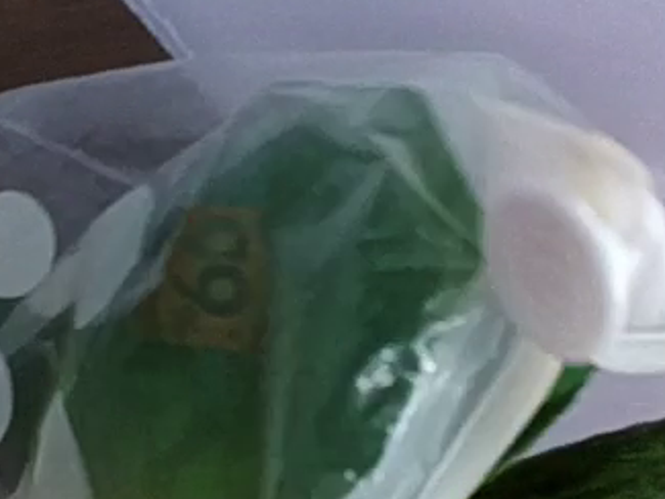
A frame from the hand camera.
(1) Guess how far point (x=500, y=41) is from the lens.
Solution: 442mm
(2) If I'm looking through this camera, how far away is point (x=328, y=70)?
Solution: 481mm
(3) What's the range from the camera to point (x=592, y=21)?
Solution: 412mm
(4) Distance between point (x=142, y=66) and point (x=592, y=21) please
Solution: 295mm
